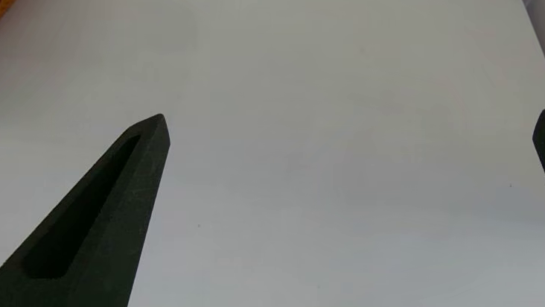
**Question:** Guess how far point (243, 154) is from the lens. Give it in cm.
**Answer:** roughly 35 cm

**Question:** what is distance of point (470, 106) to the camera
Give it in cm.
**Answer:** roughly 43 cm

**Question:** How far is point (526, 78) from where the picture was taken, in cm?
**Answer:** roughly 48 cm

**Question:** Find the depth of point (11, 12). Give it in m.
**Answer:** roughly 0.41 m

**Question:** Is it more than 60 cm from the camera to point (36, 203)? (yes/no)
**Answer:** no

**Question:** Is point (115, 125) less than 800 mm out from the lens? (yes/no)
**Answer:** yes

